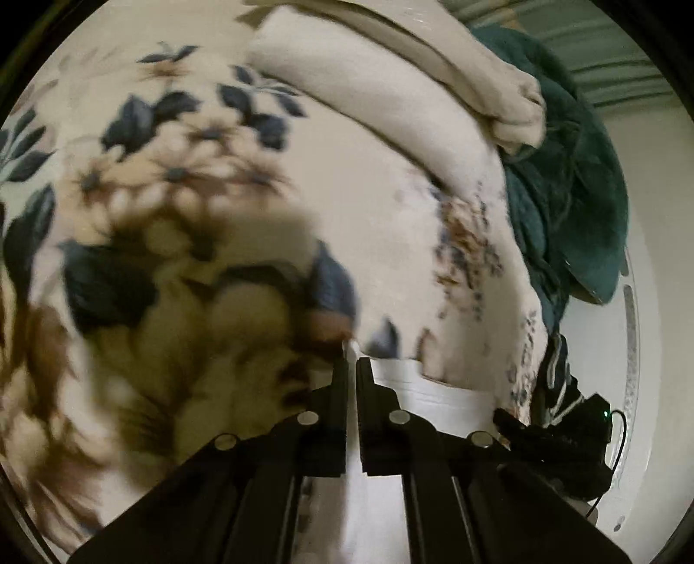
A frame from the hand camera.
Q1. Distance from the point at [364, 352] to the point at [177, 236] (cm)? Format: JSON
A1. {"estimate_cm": 11.8}

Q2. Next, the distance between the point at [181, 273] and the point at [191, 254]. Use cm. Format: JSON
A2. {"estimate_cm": 1.0}

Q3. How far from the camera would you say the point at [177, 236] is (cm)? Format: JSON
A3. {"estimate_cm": 9.6}

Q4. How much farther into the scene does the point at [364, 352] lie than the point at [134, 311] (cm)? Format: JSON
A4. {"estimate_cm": 7.3}

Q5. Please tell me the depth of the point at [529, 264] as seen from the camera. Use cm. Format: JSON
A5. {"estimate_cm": 43.6}

